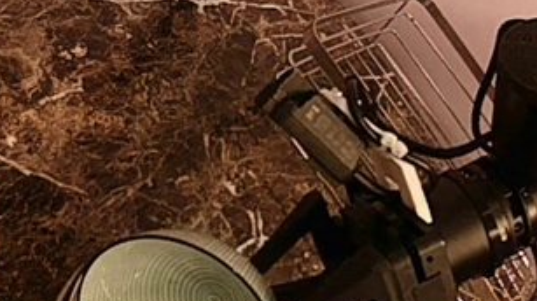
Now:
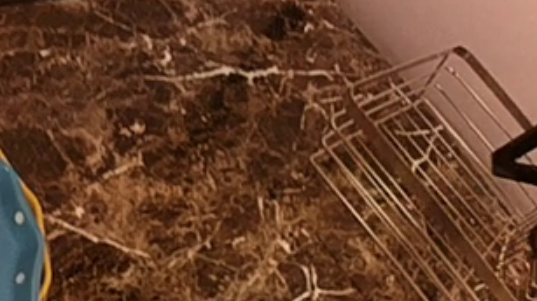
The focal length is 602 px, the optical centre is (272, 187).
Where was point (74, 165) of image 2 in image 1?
[7, 88]
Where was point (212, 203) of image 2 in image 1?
[155, 137]
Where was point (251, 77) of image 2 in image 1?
[201, 5]
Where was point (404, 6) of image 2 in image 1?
out of view
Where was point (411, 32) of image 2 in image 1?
out of view
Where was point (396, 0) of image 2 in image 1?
out of view
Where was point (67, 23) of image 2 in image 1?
out of view
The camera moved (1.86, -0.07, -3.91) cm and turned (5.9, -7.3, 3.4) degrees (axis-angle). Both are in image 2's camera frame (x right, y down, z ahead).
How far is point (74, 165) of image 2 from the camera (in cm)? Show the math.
Match in image 1: (7, 88)
Lens distortion: too large to triangulate
Depth by eye: about 45.1 cm
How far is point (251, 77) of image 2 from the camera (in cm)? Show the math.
Match in image 1: (201, 5)
Lens distortion: too large to triangulate
Depth by eye: about 63.6 cm
